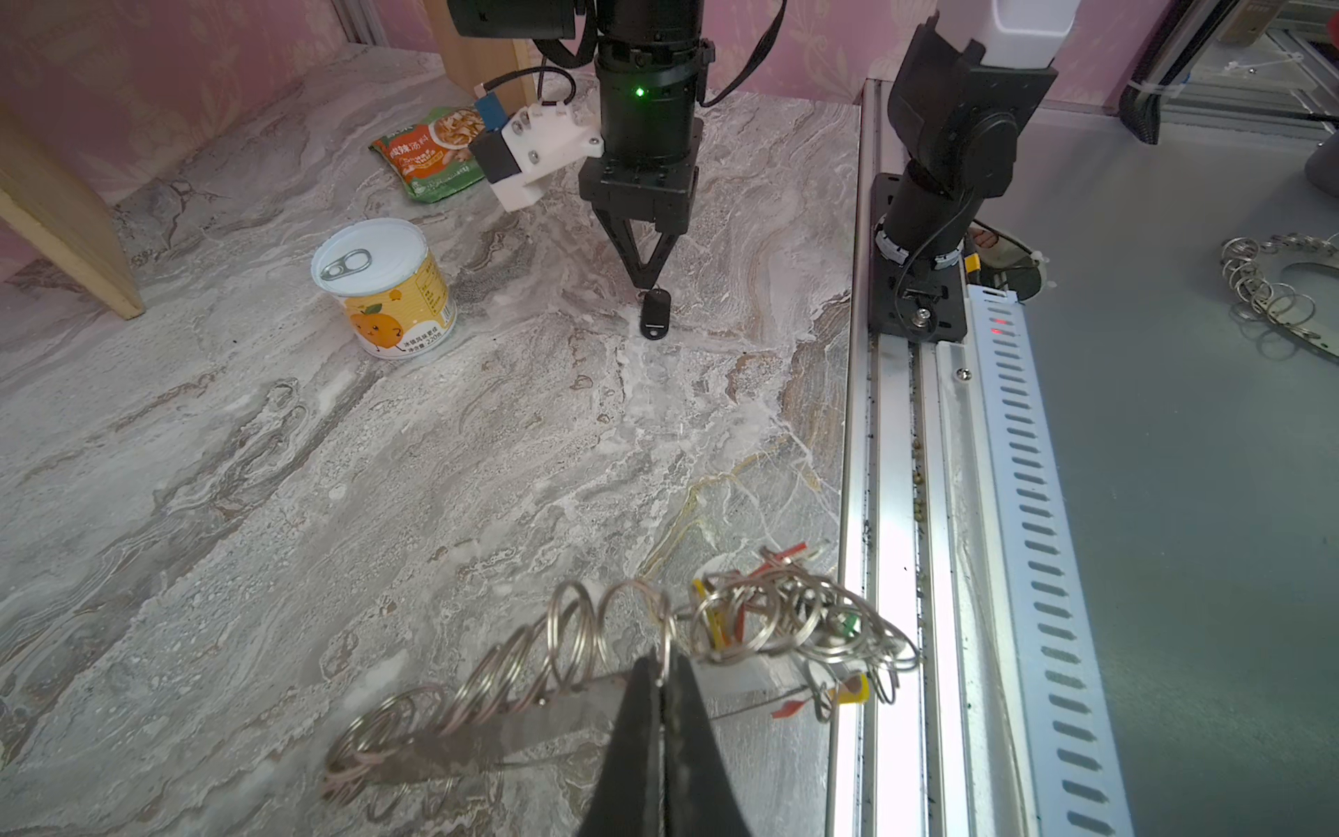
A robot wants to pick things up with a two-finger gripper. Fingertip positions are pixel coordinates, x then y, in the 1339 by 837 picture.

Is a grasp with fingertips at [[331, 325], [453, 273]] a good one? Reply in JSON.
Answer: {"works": true}

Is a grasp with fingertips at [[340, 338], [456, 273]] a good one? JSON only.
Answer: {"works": true}

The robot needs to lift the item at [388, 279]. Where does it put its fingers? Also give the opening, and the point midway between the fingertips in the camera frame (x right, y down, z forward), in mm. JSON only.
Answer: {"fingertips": [[327, 319], [448, 264]], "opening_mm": 90, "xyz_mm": [-202, -83, 348]}

